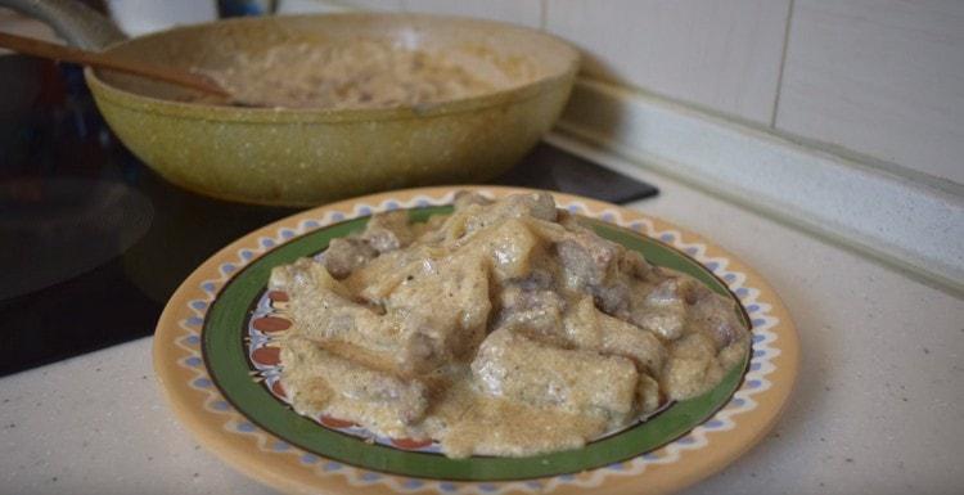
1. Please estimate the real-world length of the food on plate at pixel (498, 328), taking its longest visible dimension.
About 164 mm.
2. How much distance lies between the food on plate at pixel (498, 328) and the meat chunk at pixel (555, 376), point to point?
It's about 38 mm.
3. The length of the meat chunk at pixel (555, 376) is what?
56 mm, roughly.
